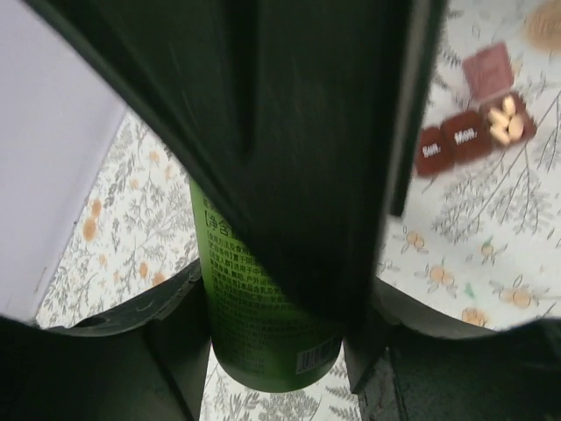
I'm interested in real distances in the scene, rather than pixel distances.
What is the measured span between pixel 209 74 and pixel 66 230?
2.257 ft

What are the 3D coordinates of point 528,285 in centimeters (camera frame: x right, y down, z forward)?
(18.6, 5.4, 25.5)

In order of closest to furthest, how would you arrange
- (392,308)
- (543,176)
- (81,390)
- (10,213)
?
1. (81,390)
2. (392,308)
3. (543,176)
4. (10,213)

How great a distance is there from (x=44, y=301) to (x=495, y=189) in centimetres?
75.3

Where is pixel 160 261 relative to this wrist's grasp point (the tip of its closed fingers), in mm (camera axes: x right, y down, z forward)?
(-167, 48, 327)

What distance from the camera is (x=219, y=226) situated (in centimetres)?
8.4

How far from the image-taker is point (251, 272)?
0.284 feet

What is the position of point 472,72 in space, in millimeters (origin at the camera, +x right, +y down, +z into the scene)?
(139, -103, 246)

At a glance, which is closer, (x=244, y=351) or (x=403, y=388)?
(x=403, y=388)

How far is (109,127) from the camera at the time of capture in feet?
1.89

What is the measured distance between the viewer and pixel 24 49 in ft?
1.45

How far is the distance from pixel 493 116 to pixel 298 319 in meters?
0.26

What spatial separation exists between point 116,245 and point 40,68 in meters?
0.27

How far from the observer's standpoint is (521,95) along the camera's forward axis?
0.875 feet

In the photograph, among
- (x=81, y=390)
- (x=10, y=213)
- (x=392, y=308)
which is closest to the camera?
(x=81, y=390)

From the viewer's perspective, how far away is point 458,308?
0.28 m

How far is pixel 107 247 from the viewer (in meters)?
0.55

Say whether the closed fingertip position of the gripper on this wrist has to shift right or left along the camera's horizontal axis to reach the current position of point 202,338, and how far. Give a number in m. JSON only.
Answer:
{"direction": "left", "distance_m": 0.025}

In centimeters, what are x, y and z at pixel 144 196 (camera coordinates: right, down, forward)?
(-20.5, -2.5, 50.7)

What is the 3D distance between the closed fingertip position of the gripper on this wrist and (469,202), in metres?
0.21

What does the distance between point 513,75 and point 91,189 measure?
60.9 centimetres

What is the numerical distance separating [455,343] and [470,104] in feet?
0.97

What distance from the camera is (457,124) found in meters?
0.27

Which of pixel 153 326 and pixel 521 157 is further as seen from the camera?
pixel 521 157

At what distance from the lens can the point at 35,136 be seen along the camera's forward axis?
507 mm

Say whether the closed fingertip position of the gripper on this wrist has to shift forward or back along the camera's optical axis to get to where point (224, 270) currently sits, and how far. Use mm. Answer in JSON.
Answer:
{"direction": "back", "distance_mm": 59}

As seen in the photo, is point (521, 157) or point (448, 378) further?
point (521, 157)
